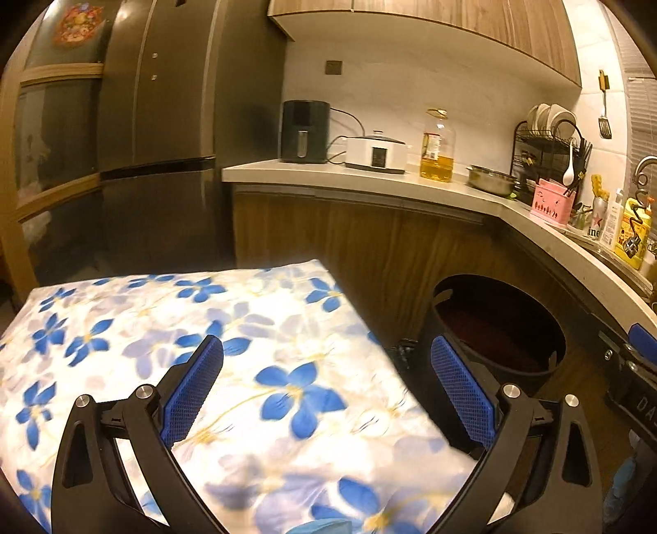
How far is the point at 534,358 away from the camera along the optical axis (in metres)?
0.285

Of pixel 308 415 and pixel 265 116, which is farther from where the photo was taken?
pixel 265 116

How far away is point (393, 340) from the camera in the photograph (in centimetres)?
103.6

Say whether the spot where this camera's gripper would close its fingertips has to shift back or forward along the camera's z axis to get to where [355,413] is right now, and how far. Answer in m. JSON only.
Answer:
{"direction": "forward", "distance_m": 0.103}

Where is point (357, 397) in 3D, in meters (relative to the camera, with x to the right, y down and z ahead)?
(0.034, 0.142, 0.255)

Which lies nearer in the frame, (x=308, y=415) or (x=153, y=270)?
(x=308, y=415)

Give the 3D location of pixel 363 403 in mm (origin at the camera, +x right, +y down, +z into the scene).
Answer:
(40, 147, 248)

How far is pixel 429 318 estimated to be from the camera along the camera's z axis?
0.990ft

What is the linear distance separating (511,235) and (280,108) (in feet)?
4.079

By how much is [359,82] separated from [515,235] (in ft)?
3.413

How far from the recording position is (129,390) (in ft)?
0.648

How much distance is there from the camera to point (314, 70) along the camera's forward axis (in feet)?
3.426

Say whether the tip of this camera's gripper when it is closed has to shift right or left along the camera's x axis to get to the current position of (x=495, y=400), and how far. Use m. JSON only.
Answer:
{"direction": "right", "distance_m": 0.055}

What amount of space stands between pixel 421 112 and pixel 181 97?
1095mm

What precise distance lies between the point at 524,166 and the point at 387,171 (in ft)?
2.808

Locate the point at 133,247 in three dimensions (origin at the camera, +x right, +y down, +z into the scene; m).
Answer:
(-0.873, -0.097, 0.900)

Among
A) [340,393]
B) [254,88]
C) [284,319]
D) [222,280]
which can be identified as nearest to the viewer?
[340,393]

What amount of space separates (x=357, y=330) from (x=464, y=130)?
1.263 meters

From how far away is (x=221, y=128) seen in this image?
73.5 centimetres

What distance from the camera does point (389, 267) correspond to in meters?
0.879

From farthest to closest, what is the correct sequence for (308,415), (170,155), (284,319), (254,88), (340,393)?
(254,88) > (170,155) > (284,319) > (340,393) > (308,415)

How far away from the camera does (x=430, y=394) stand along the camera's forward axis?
281mm

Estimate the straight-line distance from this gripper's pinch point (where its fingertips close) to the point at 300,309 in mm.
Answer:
280

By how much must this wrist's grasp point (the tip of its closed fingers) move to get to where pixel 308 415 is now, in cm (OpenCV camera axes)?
(-1.8, 11.3, 9.6)

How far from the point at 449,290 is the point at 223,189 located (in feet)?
2.656

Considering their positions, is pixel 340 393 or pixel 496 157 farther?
pixel 496 157

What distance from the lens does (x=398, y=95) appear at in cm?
104.0
